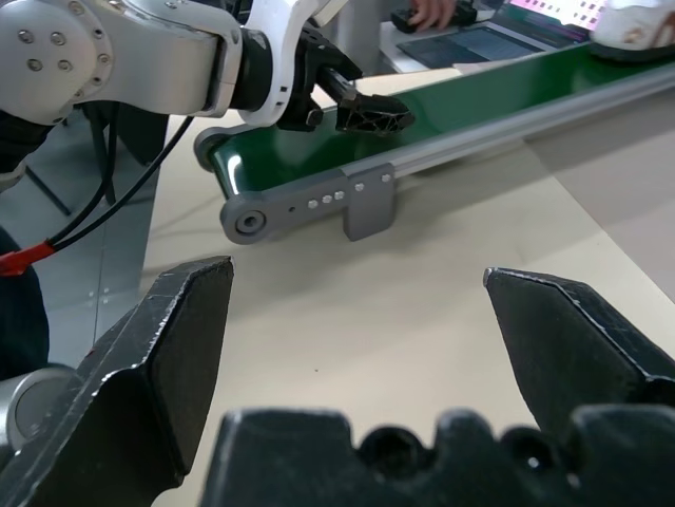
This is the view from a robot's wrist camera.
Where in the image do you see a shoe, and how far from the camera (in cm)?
column 634, row 27, 41.7 cm
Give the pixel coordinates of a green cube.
I can't answer that: there isn't a green cube in the photo.
